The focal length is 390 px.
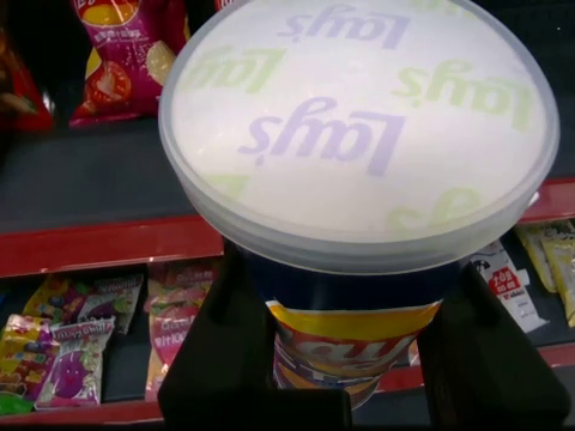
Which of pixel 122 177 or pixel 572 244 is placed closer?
pixel 122 177

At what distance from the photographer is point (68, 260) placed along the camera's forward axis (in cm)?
34.8

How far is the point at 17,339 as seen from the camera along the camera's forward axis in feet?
2.369

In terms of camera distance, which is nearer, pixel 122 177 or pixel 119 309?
pixel 122 177

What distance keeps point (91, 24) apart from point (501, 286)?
740mm

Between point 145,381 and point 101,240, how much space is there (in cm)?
42.2

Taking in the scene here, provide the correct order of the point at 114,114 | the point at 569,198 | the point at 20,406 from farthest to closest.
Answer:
the point at 20,406, the point at 114,114, the point at 569,198

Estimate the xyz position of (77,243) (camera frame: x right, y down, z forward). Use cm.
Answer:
(-18.0, 2.5, 34.2)

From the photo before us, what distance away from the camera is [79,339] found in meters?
0.688

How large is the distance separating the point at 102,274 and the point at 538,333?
856 mm

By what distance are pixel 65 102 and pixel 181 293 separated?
38.3 cm

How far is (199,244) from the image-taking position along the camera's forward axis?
34.6cm

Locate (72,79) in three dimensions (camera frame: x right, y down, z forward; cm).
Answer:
(-28.6, -18.2, 53.5)

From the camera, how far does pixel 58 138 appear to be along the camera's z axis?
0.456 metres

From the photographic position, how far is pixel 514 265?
2.487ft

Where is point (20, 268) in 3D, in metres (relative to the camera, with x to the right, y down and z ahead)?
(-0.233, 0.047, 0.351)

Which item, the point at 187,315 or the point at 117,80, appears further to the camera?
the point at 187,315

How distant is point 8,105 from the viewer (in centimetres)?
46.2

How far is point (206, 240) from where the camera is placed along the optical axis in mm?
345

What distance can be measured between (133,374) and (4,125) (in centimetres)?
43.4

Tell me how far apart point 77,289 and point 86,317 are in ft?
0.301

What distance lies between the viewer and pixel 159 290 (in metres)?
0.763

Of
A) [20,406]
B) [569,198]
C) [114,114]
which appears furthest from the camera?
[20,406]
